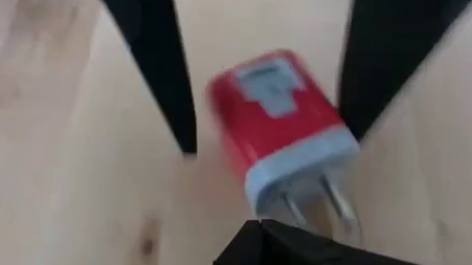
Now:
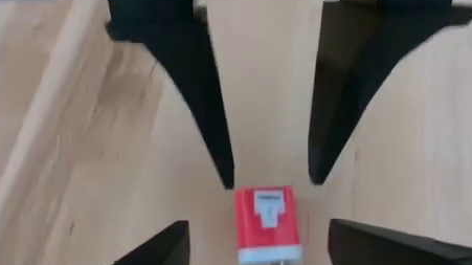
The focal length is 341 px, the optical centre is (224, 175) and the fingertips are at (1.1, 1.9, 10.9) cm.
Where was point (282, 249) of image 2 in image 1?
[321, 138]
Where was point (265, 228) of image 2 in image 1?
[276, 116]
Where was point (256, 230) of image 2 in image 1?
[263, 125]
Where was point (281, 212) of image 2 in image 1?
[293, 87]
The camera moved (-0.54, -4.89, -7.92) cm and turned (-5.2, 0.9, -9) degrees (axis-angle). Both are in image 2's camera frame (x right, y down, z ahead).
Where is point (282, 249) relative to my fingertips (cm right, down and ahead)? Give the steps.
Same point in image 1: (321, 138)
Lens distortion: small
With the camera's turn undone = (321, 138) rotated by (5.2, -0.9, 9) degrees = (323, 122)
Shift in y = 122 - 249 = -127 px
Pixels from centre = 122 - 175 = -53 px
Depth = (focal length × move down - pixels from centre × move ahead) / shift = (341 × (-4.89) - (-53) × (-7.92)) / (-127) = (-1667.49 - 419.76) / (-127) = -2087.25 / (-127) = 16.4 cm
Right of the camera = (x - centre x) × depth / focal length = (282 - 224) × 16.4 / 341 = 2.8 cm
Down from the camera = (y - centre y) × depth / focal length = (249 - 175) × 16.4 / 341 = 3.6 cm
Offset = (right, down, depth) - fingertips = (2.8, 3.6, 16.4) - (1.1, 1.9, 10.9) = (1.7, 1.7, 5.5) cm
Would closing now pinch that exact spot? no
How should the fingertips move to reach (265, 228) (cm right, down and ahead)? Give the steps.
Same point in image 1: (276, 116)
Lens distortion: small
With the camera's turn undone = (276, 116) rotated by (5.2, -0.9, 9) degrees = (283, 93)
Shift in y = 93 - 228 = -135 px
Pixels from centre = 93 - 175 = -82 px
Depth = (focal length × move down - pixels from centre × move ahead) / shift = (341 × (-4.89) - (-82) × (-7.92)) / (-135) = (-1667.49 - 649.44) / (-135) = -2316.93 / (-135) = 17.2 cm
Right of the camera = (x - centre x) × depth / focal length = (265 - 224) × 17.2 / 341 = 2.1 cm
Down from the camera = (y - centre y) × depth / focal length = (228 - 175) × 17.2 / 341 = 2.7 cm
Offset = (right, down, depth) - fingertips = (2.1, 2.7, 17.2) - (1.1, 1.9, 10.9) = (1.0, 0.8, 6.3) cm
Would closing now pinch that exact spot? no
